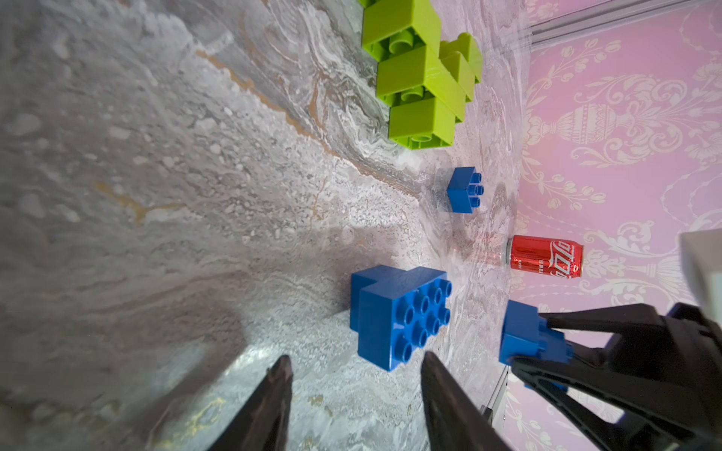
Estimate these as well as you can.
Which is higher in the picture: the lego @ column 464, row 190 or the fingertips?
The lego @ column 464, row 190.
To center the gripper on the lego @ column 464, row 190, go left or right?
Right.
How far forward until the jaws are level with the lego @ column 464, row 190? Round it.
16 centimeters.
